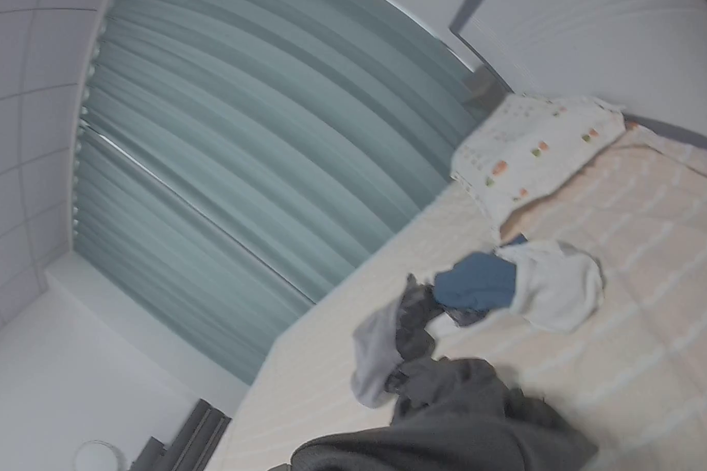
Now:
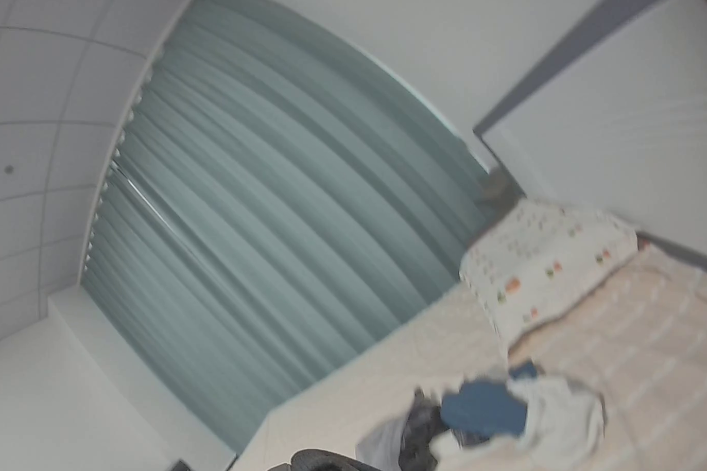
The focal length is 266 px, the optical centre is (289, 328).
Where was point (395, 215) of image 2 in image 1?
[380, 123]
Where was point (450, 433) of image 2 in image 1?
[446, 315]
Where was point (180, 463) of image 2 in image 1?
[201, 402]
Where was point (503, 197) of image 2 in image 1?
[490, 95]
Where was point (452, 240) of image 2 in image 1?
[444, 145]
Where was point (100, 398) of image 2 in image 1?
[114, 356]
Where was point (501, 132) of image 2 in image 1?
[476, 26]
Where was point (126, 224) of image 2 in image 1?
[107, 178]
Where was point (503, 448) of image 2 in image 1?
[500, 319]
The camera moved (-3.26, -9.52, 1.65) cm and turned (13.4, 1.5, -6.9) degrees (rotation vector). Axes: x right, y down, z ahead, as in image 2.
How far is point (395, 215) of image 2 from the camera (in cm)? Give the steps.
In image 1: (380, 123)
Lens distortion: too large to triangulate
Estimated depth ~ 132.9 cm
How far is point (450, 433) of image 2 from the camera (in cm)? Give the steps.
In image 1: (446, 315)
Lens distortion: too large to triangulate
Estimated depth ~ 49.0 cm
